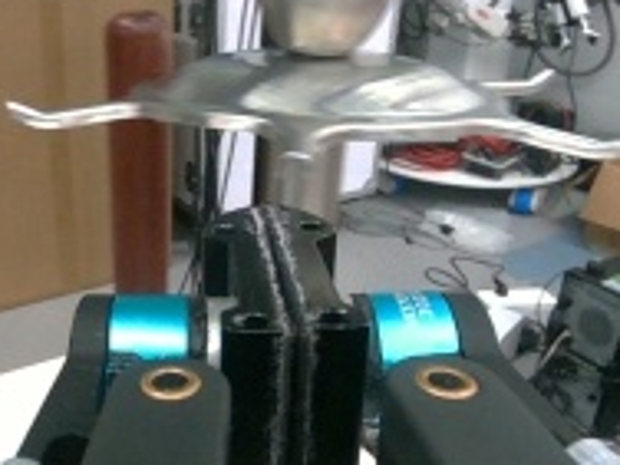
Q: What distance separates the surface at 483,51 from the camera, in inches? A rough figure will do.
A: 119
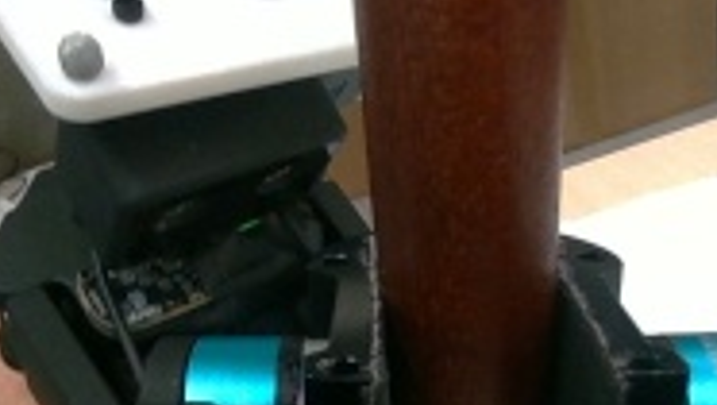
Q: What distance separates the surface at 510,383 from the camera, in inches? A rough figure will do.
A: 4
